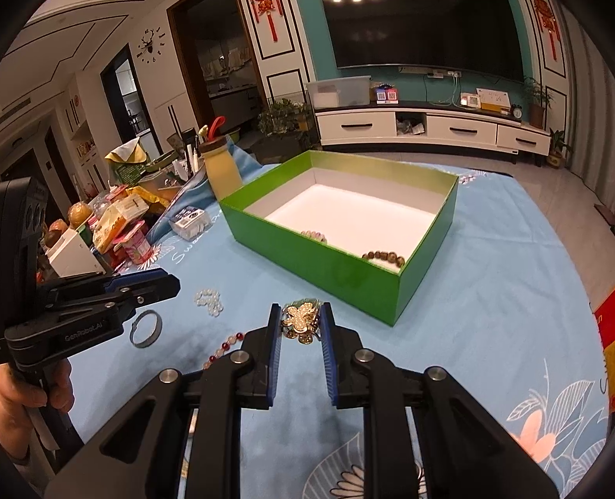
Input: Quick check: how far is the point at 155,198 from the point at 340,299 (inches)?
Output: approx. 18.9 inches
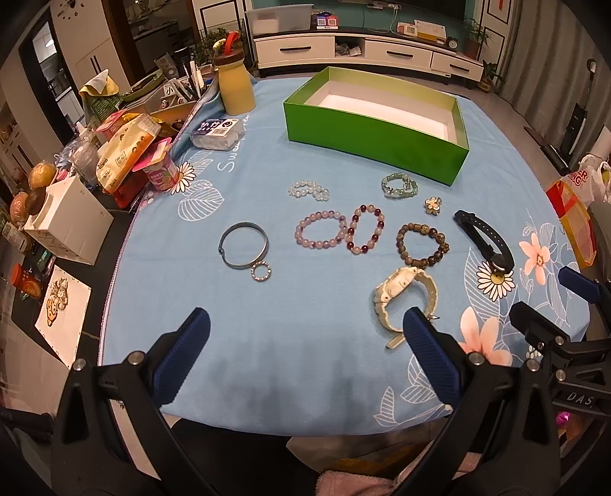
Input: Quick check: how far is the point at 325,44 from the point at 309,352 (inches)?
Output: approx. 75.6 inches
